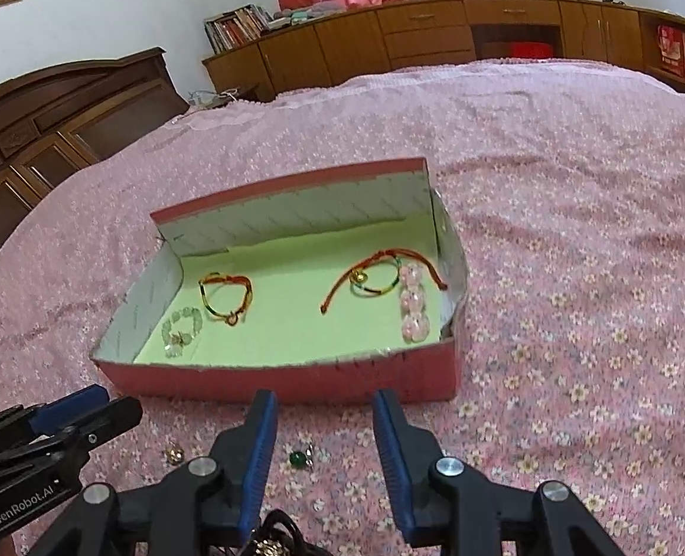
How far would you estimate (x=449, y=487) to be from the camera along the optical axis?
67 millimetres

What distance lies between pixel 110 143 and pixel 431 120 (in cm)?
127.3

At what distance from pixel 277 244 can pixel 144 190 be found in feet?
1.532

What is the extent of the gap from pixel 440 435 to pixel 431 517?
0.131m

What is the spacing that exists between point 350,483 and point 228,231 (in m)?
0.255

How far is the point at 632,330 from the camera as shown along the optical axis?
17.6cm

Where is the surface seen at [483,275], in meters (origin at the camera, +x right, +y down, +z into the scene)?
(0.108, -0.003, 0.263)

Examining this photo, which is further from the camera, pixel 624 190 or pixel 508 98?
pixel 508 98

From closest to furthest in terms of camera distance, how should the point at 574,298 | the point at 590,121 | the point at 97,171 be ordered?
the point at 574,298, the point at 590,121, the point at 97,171

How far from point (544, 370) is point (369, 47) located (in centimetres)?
215.3

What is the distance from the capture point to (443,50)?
1.755m

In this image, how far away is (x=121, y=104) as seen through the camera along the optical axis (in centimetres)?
123.8

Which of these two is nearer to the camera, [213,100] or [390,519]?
[390,519]

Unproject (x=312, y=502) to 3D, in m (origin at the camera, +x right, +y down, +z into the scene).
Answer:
(-0.015, 0.120, 0.168)

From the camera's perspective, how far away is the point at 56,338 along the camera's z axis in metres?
0.357

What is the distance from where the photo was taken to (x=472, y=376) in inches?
7.89

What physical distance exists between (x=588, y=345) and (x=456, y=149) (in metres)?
0.293

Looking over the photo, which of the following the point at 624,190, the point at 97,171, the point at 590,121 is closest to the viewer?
the point at 624,190

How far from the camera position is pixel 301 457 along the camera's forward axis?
18.9 cm

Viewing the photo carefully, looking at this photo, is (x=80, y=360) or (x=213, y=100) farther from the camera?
(x=213, y=100)

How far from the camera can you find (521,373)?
0.190 meters

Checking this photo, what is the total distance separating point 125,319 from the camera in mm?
285

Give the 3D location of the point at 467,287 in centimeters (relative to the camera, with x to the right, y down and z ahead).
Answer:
(7.0, 0.5, 19.5)
